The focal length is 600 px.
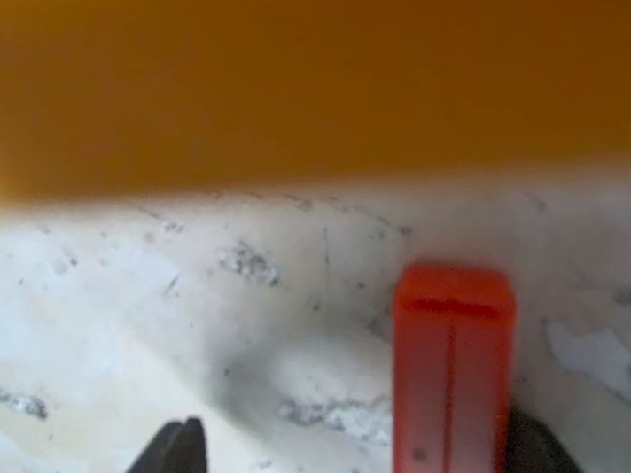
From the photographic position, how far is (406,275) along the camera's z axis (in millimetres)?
85

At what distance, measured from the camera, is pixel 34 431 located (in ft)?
0.403

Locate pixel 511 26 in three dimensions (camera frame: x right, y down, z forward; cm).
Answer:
(2.3, -2.3, 6.7)

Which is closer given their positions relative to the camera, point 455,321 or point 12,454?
point 455,321

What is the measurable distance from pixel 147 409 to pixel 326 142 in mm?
61

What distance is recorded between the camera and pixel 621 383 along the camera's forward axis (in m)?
0.091

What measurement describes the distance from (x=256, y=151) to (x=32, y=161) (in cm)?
3.6

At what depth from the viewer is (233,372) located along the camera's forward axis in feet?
0.344

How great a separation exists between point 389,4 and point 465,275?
0.036 metres

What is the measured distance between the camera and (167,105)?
0.266 feet

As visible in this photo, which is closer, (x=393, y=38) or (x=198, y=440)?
(x=393, y=38)

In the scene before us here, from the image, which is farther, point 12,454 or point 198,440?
point 12,454

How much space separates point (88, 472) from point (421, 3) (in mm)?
105

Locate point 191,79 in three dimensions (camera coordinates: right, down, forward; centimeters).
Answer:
(-1.7, -2.0, 7.8)

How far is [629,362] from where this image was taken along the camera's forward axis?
89 mm

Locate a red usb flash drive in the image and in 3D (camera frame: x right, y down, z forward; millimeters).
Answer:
(450, 425), at (19, 24, 89)

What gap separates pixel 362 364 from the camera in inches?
3.87

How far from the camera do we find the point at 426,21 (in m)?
0.068
